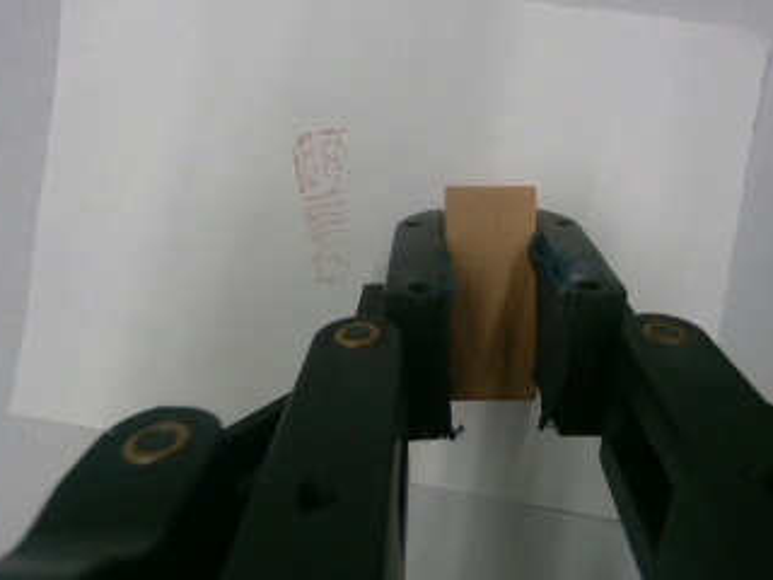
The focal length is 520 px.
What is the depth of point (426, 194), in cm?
10.9
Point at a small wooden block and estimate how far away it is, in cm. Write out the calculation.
Position in the image: (489, 211)
Opposite edges: (490, 187), (490, 399)
Span in the image = 399 - 187 = 212 px
Real span ≈ 4.0 cm
Distance from the camera = focal length × real span / span in the image = 520 × 4.0 / 212 = 9.8 cm
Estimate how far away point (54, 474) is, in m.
0.112
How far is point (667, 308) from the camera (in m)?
0.106
